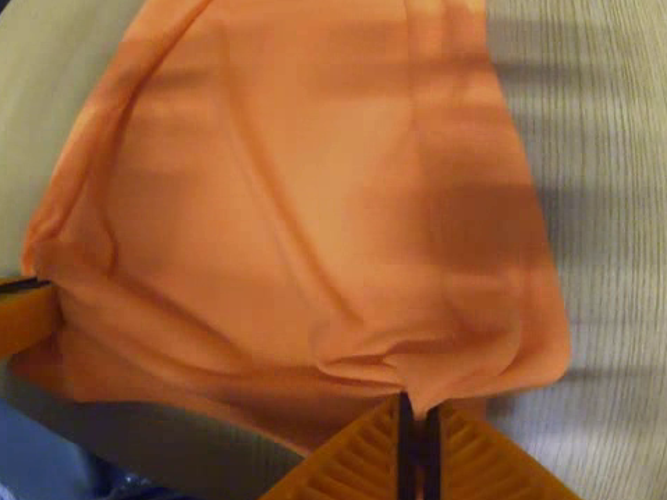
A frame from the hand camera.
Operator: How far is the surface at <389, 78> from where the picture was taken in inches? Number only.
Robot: 7.8
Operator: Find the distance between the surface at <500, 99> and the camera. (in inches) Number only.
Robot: 7.2
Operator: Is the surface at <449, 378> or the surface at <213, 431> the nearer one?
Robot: surface at <449, 378>
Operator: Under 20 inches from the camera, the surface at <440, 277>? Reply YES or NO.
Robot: YES.
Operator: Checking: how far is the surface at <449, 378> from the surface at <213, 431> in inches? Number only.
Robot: 5.0
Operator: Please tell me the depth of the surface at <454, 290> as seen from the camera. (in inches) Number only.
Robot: 6.7
